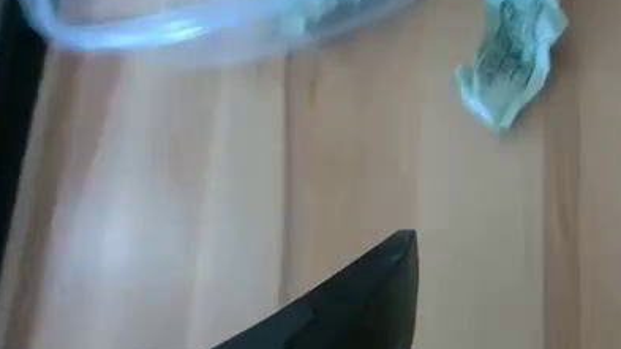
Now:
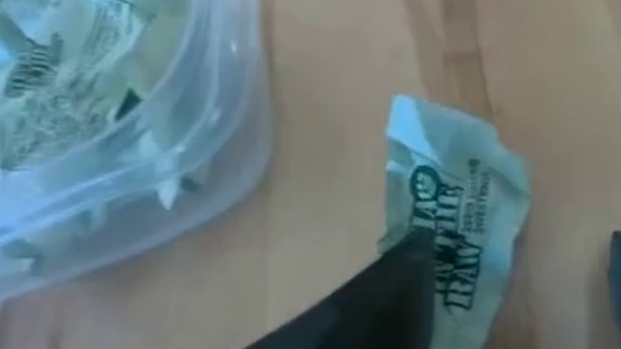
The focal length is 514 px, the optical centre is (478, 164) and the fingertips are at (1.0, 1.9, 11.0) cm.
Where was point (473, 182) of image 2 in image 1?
[532, 11]
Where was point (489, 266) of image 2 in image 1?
[537, 64]
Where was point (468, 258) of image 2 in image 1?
[526, 58]
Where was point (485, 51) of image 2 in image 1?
out of view
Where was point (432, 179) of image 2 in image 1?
[511, 7]
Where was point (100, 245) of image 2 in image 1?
[333, 20]
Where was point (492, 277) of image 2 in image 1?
[539, 70]
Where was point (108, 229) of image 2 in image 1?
[337, 8]
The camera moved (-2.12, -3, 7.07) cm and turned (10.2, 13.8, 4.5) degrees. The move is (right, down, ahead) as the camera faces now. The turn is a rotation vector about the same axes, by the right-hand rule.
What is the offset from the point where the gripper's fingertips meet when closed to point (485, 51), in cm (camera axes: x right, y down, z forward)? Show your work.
In image 1: out of view, so can't triangulate
Depth by eye ≈ 13.0 cm
Right of the camera = (x - centre x) * depth / focal length = (485 - 478) * 13.0 / 514 = 0.2 cm
Down from the camera = (y - centre y) * depth / focal length = (51 - 164) * 13.0 / 514 = -2.9 cm
From the fingertips = (right, down, depth) - fingertips = (0.2, -2.9, 13.0) - (1.0, 1.9, 11.0) = (-0.8, -4.8, 2.0) cm
Would the fingertips close on that exact spot? no
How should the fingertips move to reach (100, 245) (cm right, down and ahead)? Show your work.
In image 1: (333, 20)
Lens distortion: small
Without the rotation = (333, 20) rotated by (-10.2, -13.8, -4.5) degrees = (186, 123)
Disparity in y = 123 - 245 = -122 px
Pixels from centre = 123 - 164 = -41 px
Depth = (focal length * move down - pixels from centre * move ahead) / disparity = (514 * (-3) - (-41) * 7.07) / (-122) = (-1542 - (-289.87)) / (-122) = -1252.13 / (-122) = 10.3 cm
Right of the camera = (x - centre x) * depth / focal length = (100 - 478) * 10.3 / 514 = -7.6 cm
Down from the camera = (y - centre y) * depth / focal length = (245 - 164) * 10.3 / 514 = 1.6 cm
From the fingertips = (right, down, depth) - fingertips = (-7.6, 1.6, 10.3) - (1.0, 1.9, 11.0) = (-8.6, -0.3, -0.7) cm
Would the fingertips close on that exact spot? no
